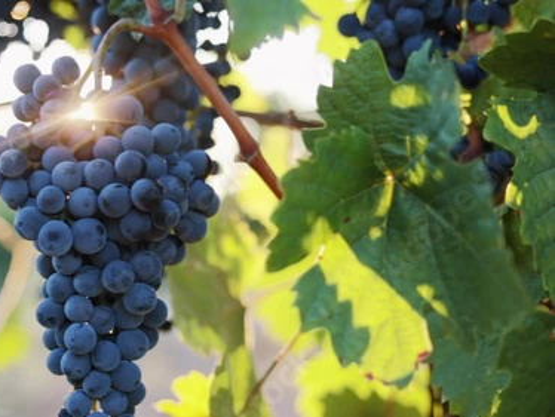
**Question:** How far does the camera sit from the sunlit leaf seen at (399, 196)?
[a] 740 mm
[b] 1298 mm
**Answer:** [a]

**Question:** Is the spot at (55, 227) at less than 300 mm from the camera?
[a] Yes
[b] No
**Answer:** [b]

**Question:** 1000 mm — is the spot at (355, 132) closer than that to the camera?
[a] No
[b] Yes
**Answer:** [b]

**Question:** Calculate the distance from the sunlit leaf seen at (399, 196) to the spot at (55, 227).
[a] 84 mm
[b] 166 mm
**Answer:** [b]

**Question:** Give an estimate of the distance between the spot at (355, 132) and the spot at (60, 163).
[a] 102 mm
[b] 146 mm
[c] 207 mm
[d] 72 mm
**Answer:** [b]

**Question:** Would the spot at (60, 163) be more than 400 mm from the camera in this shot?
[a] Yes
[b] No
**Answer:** [a]

